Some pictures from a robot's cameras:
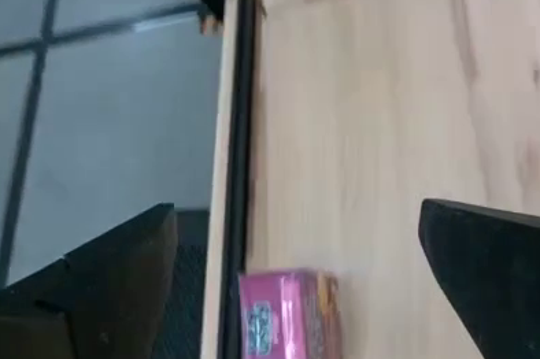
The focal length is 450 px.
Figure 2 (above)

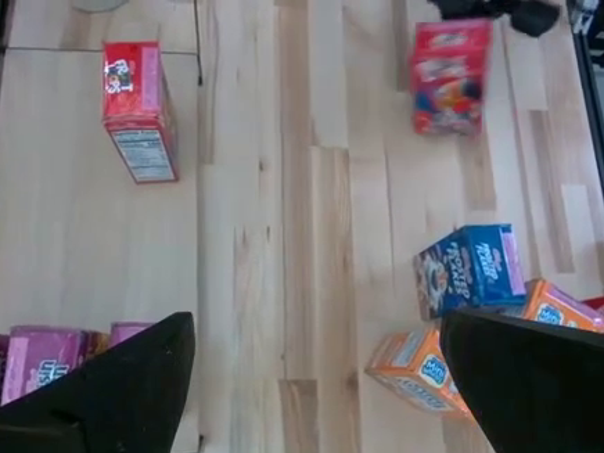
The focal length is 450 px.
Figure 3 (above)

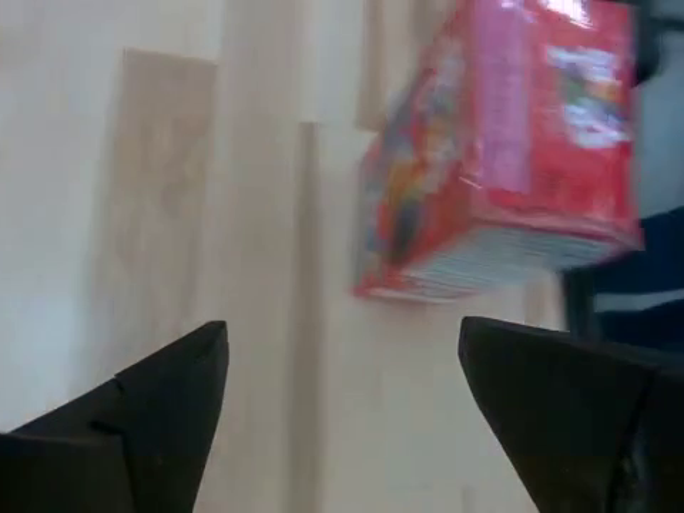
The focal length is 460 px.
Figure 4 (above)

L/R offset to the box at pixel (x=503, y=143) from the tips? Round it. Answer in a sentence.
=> The lateral move that lines the hand up with the box at pixel (x=503, y=143) is 4 cm right.
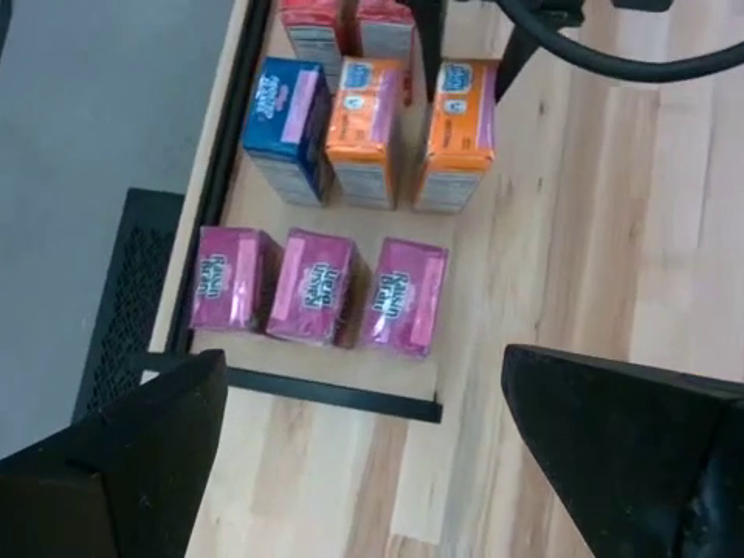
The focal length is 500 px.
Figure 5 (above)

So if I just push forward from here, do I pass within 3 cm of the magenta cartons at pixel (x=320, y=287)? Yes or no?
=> no
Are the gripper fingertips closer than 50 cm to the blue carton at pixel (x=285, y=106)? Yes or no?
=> yes
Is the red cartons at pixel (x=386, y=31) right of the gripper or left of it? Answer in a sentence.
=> Relative to the gripper, the red cartons at pixel (x=386, y=31) is on the right.
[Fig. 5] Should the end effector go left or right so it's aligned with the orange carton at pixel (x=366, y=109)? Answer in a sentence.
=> To bring the tool in line with the orange carton at pixel (x=366, y=109), nudge it right.
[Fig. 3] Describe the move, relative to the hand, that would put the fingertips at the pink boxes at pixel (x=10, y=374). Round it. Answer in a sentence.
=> Using the gripper's own axes, the move from the fingertips to the pink boxes at pixel (x=10, y=374) is 18 cm left, 11 cm down and 14 cm forward.
